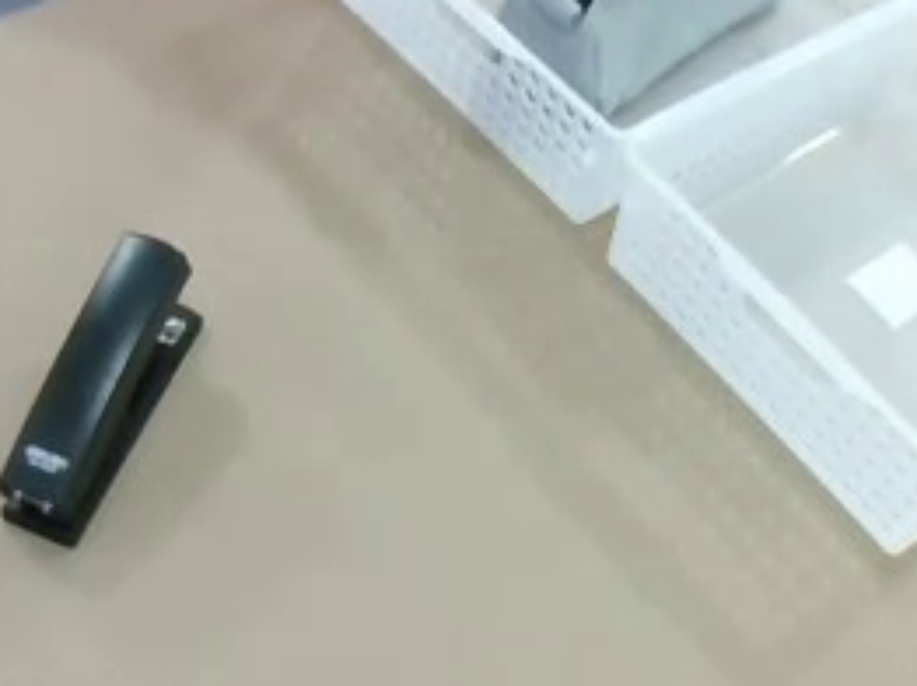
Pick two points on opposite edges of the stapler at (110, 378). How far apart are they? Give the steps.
Physical span: about 12.2 cm
Edge pixels: (33, 534), (176, 249)
Apparent span = sqrt((176 - 33)^2 + (534 - 249)^2) = 319 px
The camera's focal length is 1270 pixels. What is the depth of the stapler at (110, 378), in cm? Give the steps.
Depth = focal length * physical span / apparent span = 1270 * 12.2 / 319 = 48.6 cm
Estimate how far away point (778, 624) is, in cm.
50.9
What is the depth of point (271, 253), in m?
0.562
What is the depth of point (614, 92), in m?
0.627
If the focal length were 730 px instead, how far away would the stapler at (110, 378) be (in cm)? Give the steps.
Depth = focal length * physical span / apparent span = 730 * 12.2 / 319 = 27.9 cm
